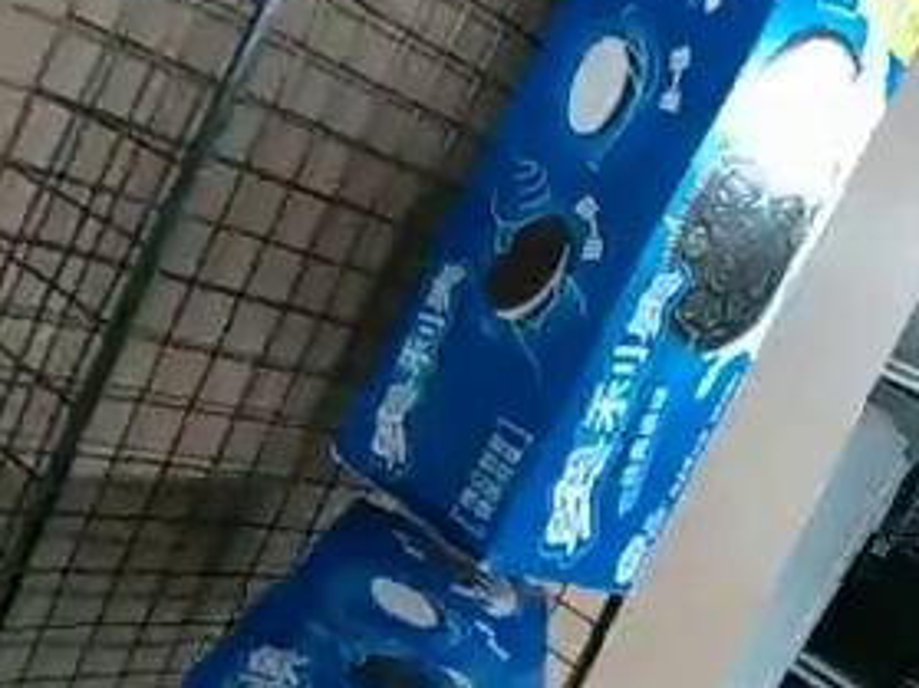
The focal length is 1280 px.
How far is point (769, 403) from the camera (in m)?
0.481
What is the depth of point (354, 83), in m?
0.266
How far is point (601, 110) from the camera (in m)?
0.272
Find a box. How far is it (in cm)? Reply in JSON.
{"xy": [749, 4], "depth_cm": 25.9}
